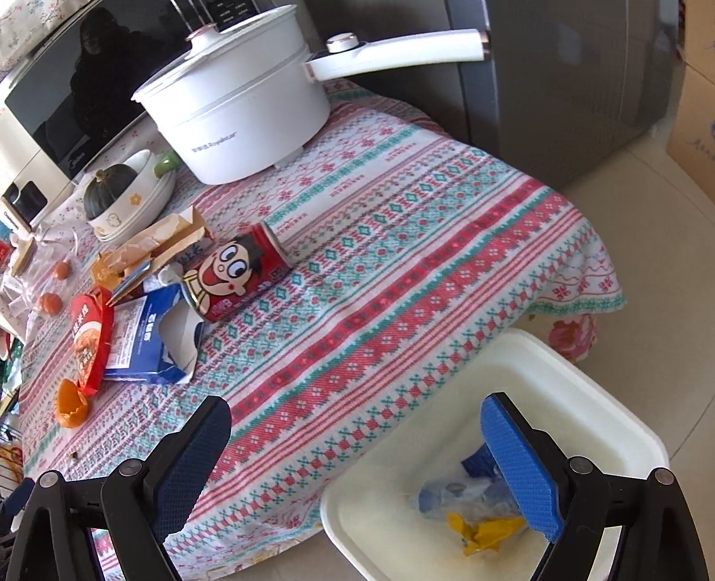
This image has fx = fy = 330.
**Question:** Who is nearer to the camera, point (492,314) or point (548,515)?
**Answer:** point (548,515)

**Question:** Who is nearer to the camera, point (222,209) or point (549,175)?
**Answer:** point (222,209)

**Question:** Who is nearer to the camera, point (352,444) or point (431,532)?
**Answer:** point (352,444)

